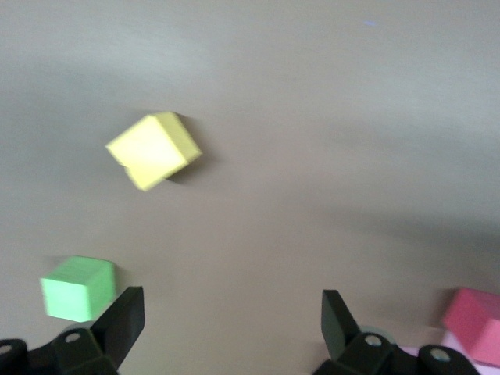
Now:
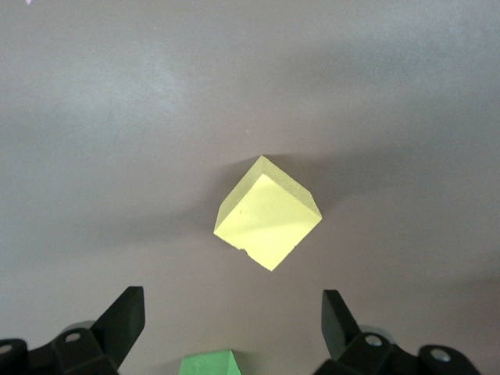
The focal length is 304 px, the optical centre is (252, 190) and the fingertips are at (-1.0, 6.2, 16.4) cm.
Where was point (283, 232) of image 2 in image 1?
[155, 162]
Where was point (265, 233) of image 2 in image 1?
[142, 158]
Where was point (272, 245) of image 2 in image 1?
[145, 169]
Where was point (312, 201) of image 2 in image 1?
[191, 153]
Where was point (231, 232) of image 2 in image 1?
[118, 150]
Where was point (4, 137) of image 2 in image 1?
out of view
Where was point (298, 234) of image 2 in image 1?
[165, 167]
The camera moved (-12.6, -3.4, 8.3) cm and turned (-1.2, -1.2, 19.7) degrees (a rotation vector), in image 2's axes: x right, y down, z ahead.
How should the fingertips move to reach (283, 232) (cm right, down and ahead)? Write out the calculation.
Match in image 1: (155, 162)
Lens distortion: small
Without the rotation = (155, 162) rotated by (1.2, 1.2, -19.7) degrees = (157, 189)
Shift in x = 157 - 283 = -126 px
Pixels from centre = 157 - 252 = -95 px
Depth = (focal length * move right - pixels from centre * move ahead) / shift = (304 * (-12.6) - (-95) * 8.3) / (-126) = (-3830.4 - (-788.5)) / (-126) = -3041.9 / (-126) = 24.1 cm
Right of the camera = (x - centre x) * depth / focal length = (283 - 252) * 24.1 / 304 = 2.5 cm
Down from the camera = (y - centre y) * depth / focal length = (232 - 190) * 24.1 / 304 = 3.3 cm
Offset = (right, down, depth) - fingertips = (2.5, 3.3, 24.1) - (-1.0, 6.2, 16.4) = (3.5, -2.9, 7.7) cm
Is that point where the fingertips would close? no
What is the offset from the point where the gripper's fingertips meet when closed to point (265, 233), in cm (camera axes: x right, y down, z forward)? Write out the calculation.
Match in image 1: (142, 158)
Lens distortion: small
Without the rotation = (142, 158) rotated by (1.2, 1.2, -19.7) degrees = (144, 190)
Shift in x = 144 - 265 = -121 px
Pixels from centre = 144 - 252 = -108 px
Depth = (focal length * move right - pixels from centre * move ahead) / shift = (304 * (-12.6) - (-108) * 8.3) / (-121) = (-3830.4 - (-896.4)) / (-121) = -2934 / (-121) = 24.2 cm
Right of the camera = (x - centre x) * depth / focal length = (265 - 252) * 24.2 / 304 = 1.0 cm
Down from the camera = (y - centre y) * depth / focal length = (233 - 190) * 24.2 / 304 = 3.4 cm
Offset = (right, down, depth) - fingertips = (1.0, 3.4, 24.2) - (-1.0, 6.2, 16.4) = (2.0, -2.8, 7.8) cm
Is that point where the fingertips would close? no
